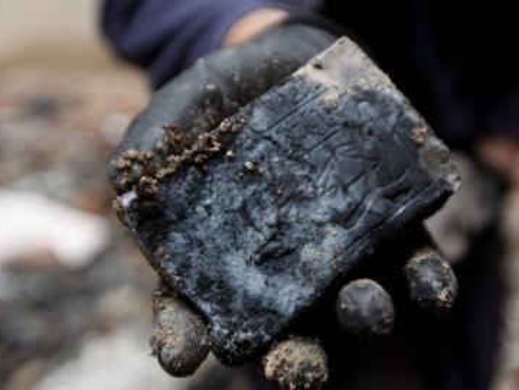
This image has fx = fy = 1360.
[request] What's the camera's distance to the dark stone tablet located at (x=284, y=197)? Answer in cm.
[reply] About 49.5 cm
